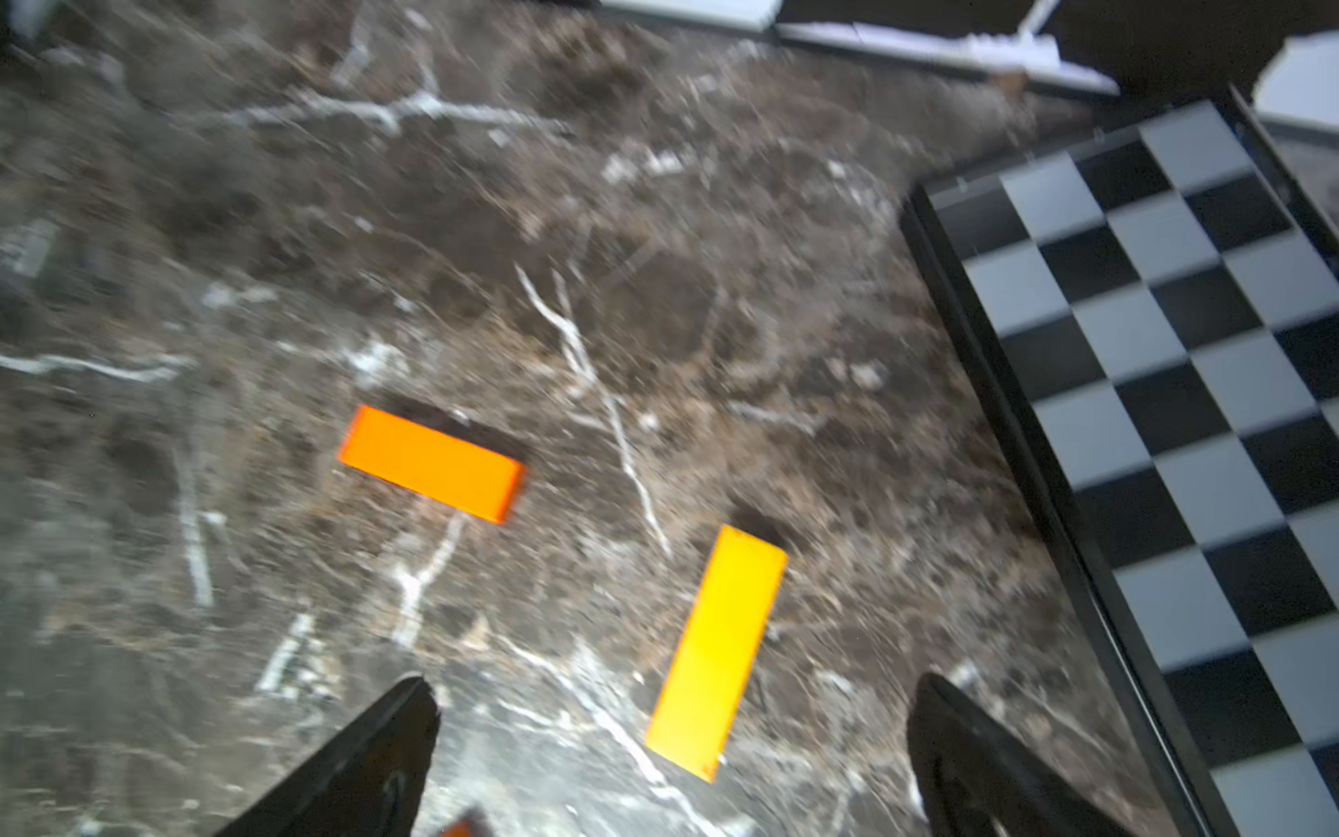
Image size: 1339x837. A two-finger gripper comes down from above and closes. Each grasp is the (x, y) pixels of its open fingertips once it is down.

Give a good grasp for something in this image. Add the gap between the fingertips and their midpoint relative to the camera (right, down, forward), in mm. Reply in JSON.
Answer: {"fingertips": [[665, 615], [773, 669]], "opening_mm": 51, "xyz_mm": [25, 88, 208]}

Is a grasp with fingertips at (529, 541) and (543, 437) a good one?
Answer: No

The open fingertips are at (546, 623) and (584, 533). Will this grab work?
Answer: No

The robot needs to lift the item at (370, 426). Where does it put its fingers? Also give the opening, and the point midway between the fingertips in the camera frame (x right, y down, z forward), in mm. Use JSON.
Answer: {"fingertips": [[418, 517], [459, 416]], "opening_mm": 51, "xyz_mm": [-114, 17, 240]}

